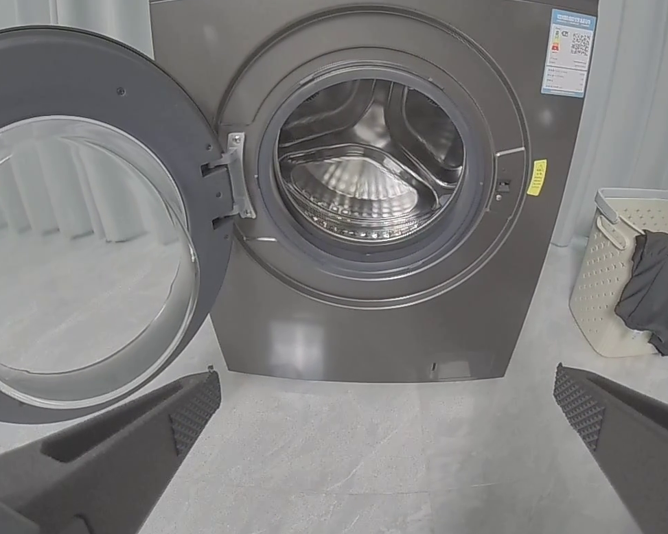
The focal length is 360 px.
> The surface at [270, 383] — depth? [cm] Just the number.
77.9
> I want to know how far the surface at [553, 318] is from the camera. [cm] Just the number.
86.6
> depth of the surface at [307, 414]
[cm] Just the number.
71.6
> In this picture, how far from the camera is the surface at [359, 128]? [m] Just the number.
0.714
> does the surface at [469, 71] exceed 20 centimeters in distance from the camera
yes
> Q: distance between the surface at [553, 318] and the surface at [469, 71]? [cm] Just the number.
75.3
